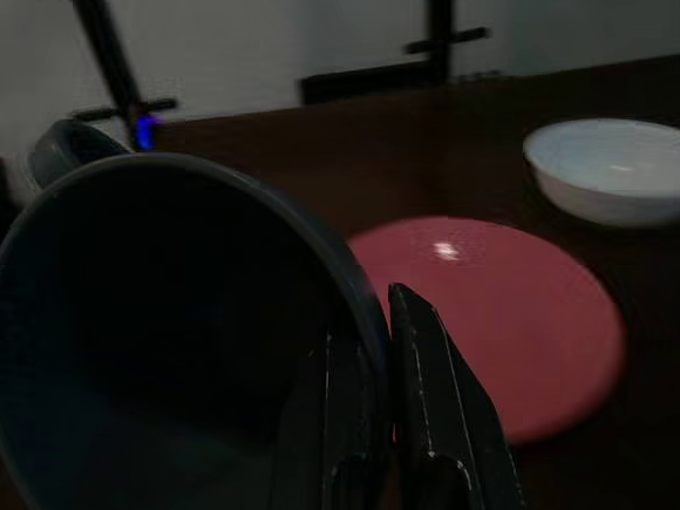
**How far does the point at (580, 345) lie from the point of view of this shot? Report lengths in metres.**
Roughly 0.264 m from the viewpoint.

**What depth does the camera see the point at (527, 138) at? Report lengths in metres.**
Close to 0.499 m.

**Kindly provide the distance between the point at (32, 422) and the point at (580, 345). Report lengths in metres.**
About 0.253 m apart.

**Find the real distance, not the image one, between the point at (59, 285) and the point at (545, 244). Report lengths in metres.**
Around 0.302 m.

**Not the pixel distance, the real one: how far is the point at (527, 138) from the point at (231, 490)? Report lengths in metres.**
Close to 0.470 m.

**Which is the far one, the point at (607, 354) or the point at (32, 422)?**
It would be the point at (607, 354).

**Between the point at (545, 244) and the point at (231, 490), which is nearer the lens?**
Looks like the point at (231, 490).

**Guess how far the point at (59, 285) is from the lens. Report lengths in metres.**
The depth is 0.120 m.

